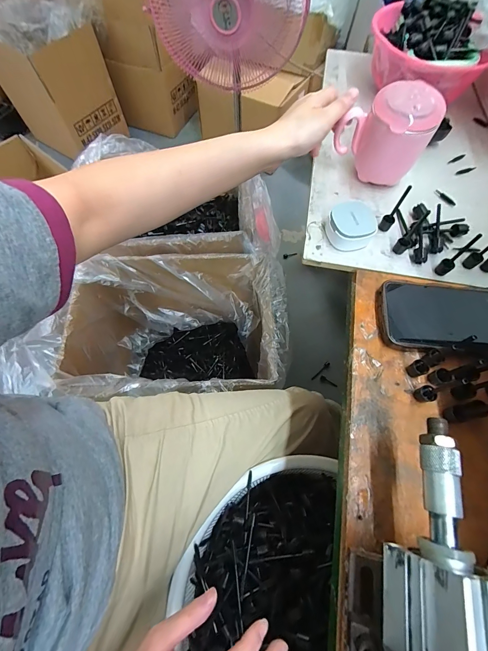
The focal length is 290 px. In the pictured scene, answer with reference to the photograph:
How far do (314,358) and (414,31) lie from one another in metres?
0.84

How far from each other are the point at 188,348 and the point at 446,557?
792 mm

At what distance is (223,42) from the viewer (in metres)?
0.66

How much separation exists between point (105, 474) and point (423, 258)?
44.1cm

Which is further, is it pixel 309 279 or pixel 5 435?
pixel 309 279

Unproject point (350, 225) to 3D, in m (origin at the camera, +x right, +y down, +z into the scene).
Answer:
(0.126, -0.118, 0.340)

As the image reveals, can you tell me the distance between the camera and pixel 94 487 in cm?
28.7

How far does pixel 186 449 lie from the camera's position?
1.260 ft

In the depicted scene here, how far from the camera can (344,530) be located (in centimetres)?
24.2

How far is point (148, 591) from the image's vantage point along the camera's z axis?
33.3cm

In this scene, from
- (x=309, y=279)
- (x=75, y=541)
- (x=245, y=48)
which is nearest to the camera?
(x=75, y=541)

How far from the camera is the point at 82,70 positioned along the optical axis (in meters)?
1.15

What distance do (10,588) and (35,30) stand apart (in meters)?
1.76

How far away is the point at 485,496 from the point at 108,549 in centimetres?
35.2

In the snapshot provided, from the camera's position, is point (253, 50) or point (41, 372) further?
point (253, 50)

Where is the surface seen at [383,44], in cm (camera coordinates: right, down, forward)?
(20.8, -41.9, 42.8)

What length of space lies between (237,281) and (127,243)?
0.910ft

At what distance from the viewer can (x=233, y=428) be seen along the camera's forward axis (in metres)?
0.41

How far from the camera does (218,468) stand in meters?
0.39

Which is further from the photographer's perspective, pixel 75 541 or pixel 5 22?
pixel 5 22

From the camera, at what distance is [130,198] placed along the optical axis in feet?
0.89

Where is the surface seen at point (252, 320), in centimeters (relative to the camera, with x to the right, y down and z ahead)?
(2.2, -1.4, 77.5)

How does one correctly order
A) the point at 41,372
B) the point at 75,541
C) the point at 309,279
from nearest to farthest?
the point at 75,541 < the point at 41,372 < the point at 309,279
